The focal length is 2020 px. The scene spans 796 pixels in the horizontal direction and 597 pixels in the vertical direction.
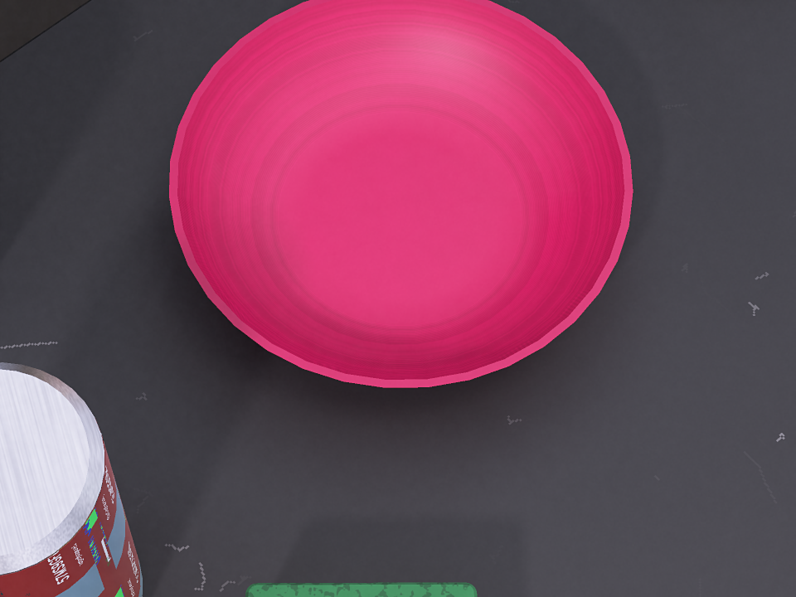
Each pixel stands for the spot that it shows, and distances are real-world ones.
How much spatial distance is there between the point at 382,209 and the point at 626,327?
10.0cm

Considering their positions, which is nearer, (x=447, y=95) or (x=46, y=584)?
(x=46, y=584)

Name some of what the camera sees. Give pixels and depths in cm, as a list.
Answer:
- bowl (400, 188): 75.5 cm

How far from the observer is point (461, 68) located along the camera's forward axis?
2.518 feet

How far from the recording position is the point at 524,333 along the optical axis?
0.710m

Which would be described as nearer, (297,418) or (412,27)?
(297,418)

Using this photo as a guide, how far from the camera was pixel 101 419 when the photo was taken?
0.716 meters

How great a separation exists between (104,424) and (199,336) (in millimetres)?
47

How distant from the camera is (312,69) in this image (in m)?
0.764

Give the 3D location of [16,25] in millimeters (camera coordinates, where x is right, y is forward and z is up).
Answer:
(-238, 1265, 171)

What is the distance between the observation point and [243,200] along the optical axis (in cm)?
74.4

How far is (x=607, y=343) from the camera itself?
733mm

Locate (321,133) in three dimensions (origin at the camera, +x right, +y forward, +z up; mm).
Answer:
(-29, 765, 63)

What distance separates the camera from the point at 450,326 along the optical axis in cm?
72.8

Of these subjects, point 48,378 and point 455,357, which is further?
point 455,357

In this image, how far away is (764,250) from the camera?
29.56 inches

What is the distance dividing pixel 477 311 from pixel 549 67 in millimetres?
98

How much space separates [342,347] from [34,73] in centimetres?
17.2
